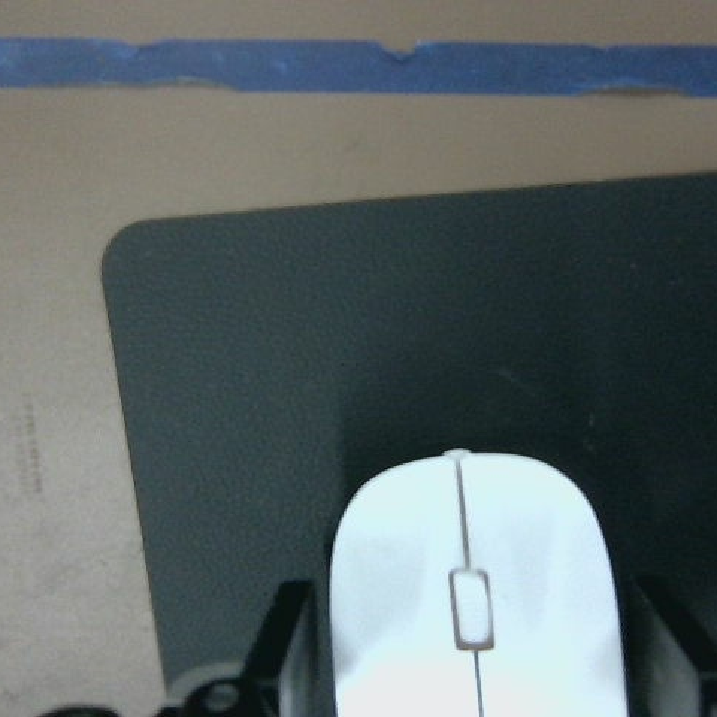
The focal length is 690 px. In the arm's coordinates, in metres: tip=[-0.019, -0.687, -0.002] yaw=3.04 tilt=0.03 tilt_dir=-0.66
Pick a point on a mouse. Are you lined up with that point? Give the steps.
Mouse: pixel (472, 598)
Going straight down, the gripper lands at: (469, 608)
Error right in the image ≈ 0.000 m
Error up in the image ≈ 0.014 m
Image right, in the arm's axes = (cos(yaw), sin(yaw)) = (cos(3.04), sin(3.04)) = (-0.995, 0.101)
Image up, in the arm's axes = (-sin(yaw), cos(yaw)) = (-0.101, -0.995)
Move = error right · image right + error up · image up = 0.000 · (-0.995, 0.101) + 0.014 · (-0.101, -0.995) = (-0.001, -0.014) m
Goal = tip + move = (-0.019, -0.687) + (-0.001, -0.014) = (-0.020, -0.701) m
Length of the move = √((-0.001)² + (-0.014)²) = 0.014 m
Lined up (within 0.02 m)? 0.014 < 0.02, so yes
